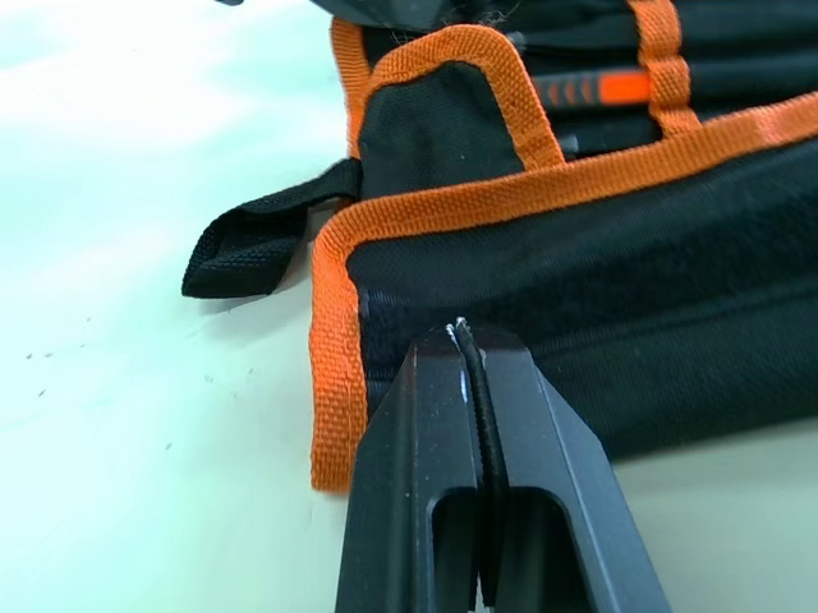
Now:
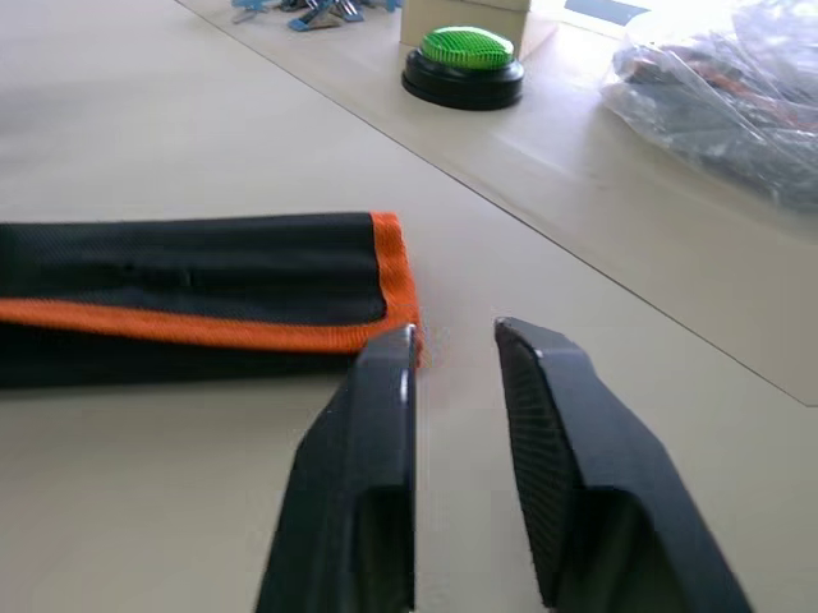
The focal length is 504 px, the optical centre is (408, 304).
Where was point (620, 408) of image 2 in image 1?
on the gripper
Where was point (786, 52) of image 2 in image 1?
out of view
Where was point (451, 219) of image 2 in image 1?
out of view
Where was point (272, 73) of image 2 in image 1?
out of view
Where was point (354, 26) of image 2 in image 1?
out of view
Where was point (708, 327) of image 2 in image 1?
out of view
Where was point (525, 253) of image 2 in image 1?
out of view
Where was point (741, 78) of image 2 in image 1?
out of view
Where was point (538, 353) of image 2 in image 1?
on the gripper
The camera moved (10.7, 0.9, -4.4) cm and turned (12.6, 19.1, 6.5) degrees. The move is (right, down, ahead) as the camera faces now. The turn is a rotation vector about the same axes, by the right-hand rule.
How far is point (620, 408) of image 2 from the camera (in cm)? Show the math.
In image 1: it moves with the camera, so can't triangulate
Depth by eye: about 6.6 cm
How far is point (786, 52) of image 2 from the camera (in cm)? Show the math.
In image 1: out of view, so can't triangulate
Depth by eye: about 28.8 cm
